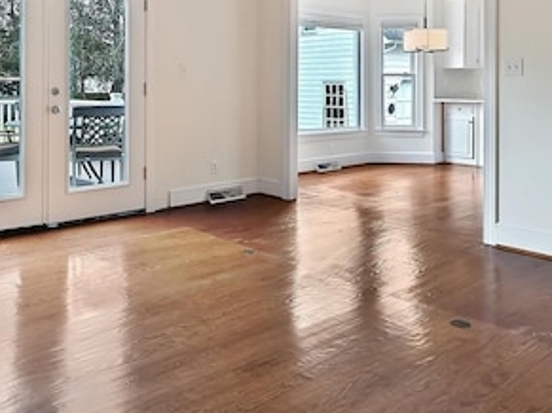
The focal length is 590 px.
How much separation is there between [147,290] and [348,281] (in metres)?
1.19

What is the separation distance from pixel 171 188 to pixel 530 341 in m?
3.37

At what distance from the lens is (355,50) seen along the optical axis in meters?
8.76

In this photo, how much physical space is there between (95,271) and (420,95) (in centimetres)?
654

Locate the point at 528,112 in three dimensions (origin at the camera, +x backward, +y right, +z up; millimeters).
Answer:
(-4331, 1706, 675)

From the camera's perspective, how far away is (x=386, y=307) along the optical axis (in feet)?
10.9

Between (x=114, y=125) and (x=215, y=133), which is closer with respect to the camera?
(x=114, y=125)

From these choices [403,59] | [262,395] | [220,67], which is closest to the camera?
[262,395]

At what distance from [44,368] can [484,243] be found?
3307 mm

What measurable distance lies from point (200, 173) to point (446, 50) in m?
4.64

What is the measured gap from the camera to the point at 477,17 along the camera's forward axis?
8745 millimetres

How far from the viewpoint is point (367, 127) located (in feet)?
29.5

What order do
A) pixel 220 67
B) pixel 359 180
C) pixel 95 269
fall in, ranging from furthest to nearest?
pixel 359 180
pixel 220 67
pixel 95 269

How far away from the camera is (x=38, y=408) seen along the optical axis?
2167 mm

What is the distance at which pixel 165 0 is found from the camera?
5134 mm

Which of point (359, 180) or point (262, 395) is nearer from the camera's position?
point (262, 395)

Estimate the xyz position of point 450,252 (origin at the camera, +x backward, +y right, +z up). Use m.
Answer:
(-4.42, 1.17, -0.29)

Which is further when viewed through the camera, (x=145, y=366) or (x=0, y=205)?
(x=0, y=205)

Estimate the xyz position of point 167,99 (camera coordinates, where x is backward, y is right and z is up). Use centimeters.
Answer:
(-532, -100, 100)

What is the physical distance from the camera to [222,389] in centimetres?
238

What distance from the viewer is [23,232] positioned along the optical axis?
4471 mm

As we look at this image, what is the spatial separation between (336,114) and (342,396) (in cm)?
668

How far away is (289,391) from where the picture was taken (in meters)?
2.41
